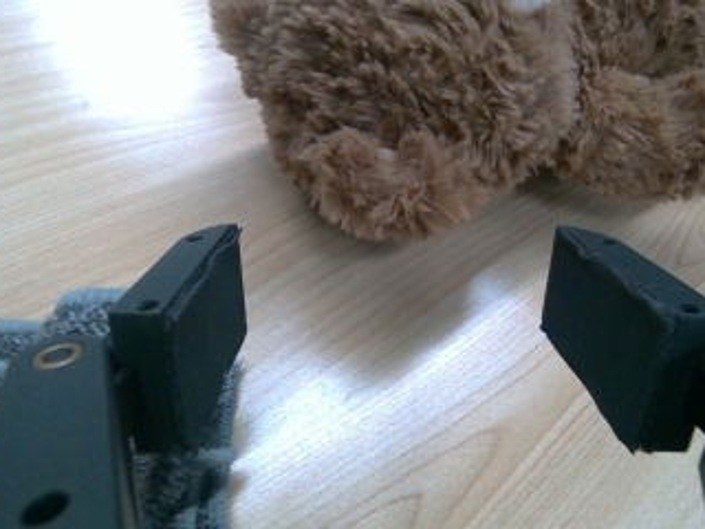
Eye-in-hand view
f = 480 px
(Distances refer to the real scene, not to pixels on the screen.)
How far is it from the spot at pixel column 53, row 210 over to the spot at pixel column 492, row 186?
7.6 inches.
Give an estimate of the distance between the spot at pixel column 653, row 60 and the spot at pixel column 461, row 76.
4.8 inches.
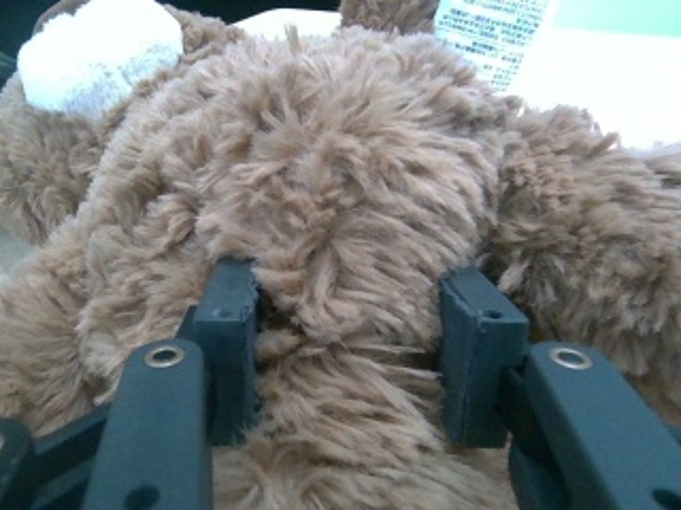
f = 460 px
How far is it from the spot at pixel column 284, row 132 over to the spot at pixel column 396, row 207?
1.1 inches.
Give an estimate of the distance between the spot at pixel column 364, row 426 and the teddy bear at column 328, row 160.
2.0 inches.
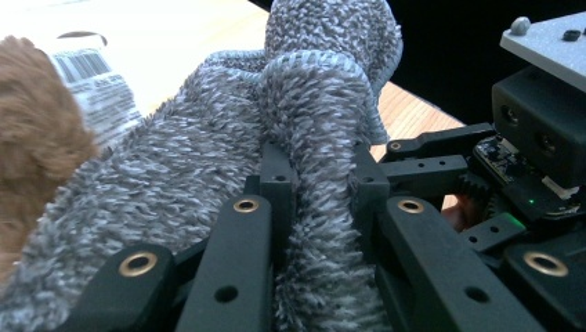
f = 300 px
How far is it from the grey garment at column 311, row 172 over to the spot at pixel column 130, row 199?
2.3 inches.
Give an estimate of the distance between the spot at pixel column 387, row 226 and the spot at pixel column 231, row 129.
2.7 inches.
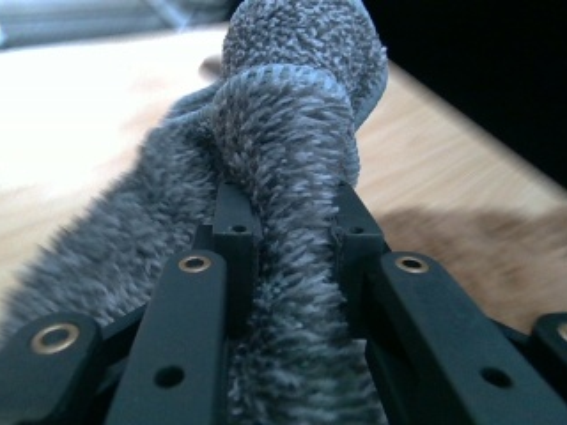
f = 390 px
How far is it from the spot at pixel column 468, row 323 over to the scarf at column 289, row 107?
2.5 inches.
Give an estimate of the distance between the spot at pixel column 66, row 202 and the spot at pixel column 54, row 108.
4.1 inches.
